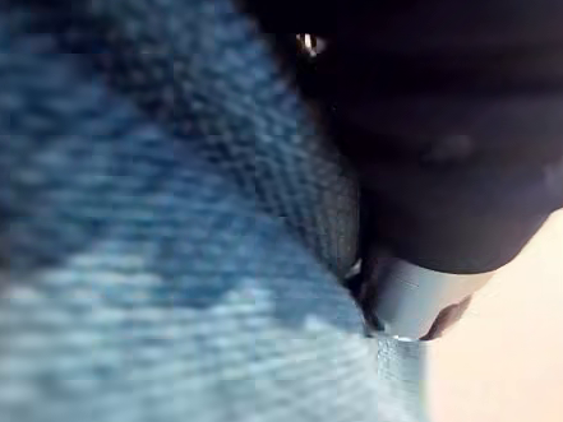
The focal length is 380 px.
**Camera-wise, point (312, 416) or the blue woven cushion at (102, 323), which is closer? Tell me briefly.**
That would be the blue woven cushion at (102, 323).

**What's the as-the-crow-flies distance from the blue woven cushion at (102, 323) to point (203, 226)? Tell me briefly.**
roughly 1 inch

**Depth estimate for point (151, 41), please. Tell me briefly.**
The camera is 2 inches from point (151, 41).

**Along the viewing direction, how far away is point (222, 205)? Tell me briefly.**
Approximately 3 inches.

**the depth at point (249, 365)? Tell me briefly.**
Point (249, 365) sits about 3 inches away.

**How far is point (545, 211) from me, looking through this camera? Tell me briefly.**
Looks like 3 inches.

**Is distance camera to point (400, 402) smaller than 2.6 inches?**
nope

